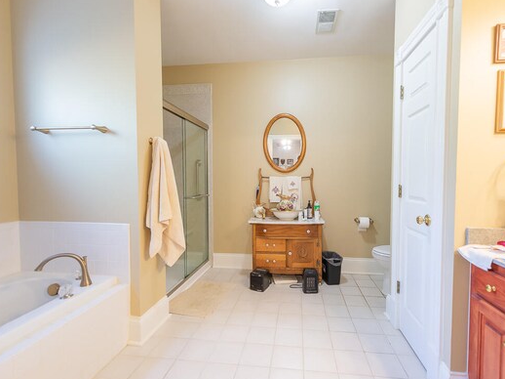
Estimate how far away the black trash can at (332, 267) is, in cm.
272.7
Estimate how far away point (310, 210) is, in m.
2.957
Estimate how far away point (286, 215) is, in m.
2.883
